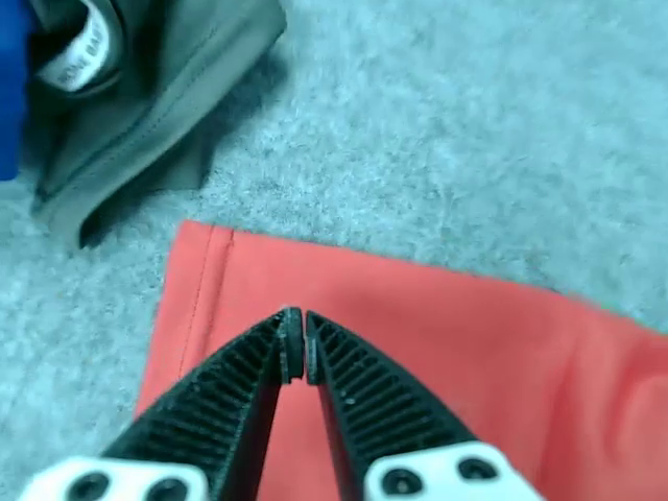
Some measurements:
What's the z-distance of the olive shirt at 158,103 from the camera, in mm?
166 millimetres
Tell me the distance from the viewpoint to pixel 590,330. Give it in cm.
18.5 centimetres
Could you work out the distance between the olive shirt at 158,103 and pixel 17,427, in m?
0.120 metres
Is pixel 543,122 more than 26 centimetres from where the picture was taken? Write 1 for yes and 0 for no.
0
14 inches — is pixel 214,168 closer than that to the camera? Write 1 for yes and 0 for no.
1
